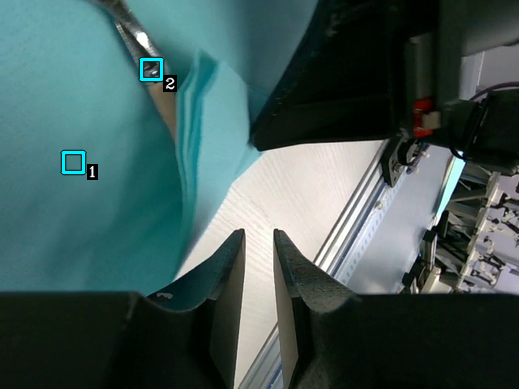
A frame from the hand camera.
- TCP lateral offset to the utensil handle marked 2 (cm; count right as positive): -4.4
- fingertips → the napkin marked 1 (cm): 8.2
